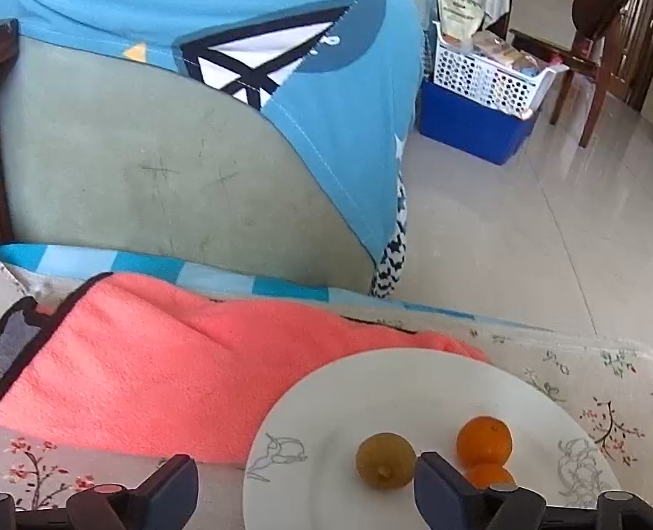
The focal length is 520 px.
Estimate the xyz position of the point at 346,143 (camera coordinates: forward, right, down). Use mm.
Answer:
(340, 13, -80)

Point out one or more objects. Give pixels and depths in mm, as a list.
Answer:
- blue cover (167, 15): 307 mm
- oranges (483, 442): 247 mm
- kiwi (385, 460): 233 mm
- coral towel (182, 372): 258 mm

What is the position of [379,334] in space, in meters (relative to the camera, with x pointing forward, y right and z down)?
(0.325, 0.033, 0.043)

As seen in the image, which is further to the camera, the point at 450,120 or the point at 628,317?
the point at 450,120

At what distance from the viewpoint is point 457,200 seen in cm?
140.2

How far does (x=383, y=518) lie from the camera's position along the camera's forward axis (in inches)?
8.81

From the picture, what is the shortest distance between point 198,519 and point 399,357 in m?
0.149

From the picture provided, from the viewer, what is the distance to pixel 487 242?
48.46 inches

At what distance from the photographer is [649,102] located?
10.550ft

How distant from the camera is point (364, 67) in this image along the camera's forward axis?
31.6 cm

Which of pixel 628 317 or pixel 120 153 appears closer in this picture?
pixel 120 153

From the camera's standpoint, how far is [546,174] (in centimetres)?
176.9

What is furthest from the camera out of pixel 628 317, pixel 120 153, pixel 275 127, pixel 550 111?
pixel 550 111

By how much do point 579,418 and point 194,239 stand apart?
309 mm

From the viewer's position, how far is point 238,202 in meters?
0.376

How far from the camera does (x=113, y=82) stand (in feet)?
1.104

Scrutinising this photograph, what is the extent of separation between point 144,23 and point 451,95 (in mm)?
1518

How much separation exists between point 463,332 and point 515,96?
56.02 inches
